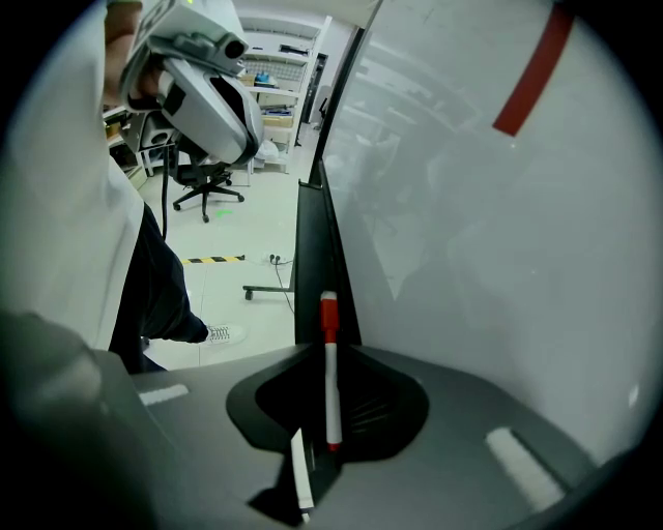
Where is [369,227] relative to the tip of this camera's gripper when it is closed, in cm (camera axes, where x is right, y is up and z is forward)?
(3.5, 8.1, 0.6)

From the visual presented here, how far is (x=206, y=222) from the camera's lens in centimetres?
101.4

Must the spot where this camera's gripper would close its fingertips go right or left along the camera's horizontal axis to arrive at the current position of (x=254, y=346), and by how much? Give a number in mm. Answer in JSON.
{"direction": "left", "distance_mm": 401}

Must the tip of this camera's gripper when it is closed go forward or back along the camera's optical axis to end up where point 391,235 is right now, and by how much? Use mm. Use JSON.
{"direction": "back", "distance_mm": 19}

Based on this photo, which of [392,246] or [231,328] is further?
[231,328]

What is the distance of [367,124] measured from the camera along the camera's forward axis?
0.398 ft

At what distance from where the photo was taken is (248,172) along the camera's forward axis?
1.423 metres

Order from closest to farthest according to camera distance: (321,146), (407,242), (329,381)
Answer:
1. (407,242)
2. (329,381)
3. (321,146)

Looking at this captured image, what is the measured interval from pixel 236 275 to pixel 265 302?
26.0cm

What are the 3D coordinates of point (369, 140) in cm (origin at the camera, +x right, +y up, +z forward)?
(3.3, 11.2, 11.7)

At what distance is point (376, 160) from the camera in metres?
0.105

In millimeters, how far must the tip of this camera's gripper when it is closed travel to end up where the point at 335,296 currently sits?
38

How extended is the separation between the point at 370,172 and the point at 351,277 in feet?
0.298

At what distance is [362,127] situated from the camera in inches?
5.23

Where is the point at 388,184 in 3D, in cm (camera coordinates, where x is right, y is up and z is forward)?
(3.6, 5.1, 9.0)

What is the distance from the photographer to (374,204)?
0.107 metres

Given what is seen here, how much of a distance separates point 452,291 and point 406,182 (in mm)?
61

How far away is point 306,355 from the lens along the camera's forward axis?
87 millimetres

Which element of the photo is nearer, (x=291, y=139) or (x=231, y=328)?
(x=231, y=328)

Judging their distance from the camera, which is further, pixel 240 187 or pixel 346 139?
pixel 240 187

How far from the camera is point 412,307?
67 millimetres

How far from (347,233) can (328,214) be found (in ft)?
0.234

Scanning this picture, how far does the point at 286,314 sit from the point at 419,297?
0.912 meters

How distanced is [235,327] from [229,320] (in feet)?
0.224

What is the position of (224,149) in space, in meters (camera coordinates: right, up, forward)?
(-0.073, 0.078, 0.078)

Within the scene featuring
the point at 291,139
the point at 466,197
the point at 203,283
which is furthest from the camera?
the point at 291,139

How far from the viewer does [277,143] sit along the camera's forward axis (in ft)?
5.318
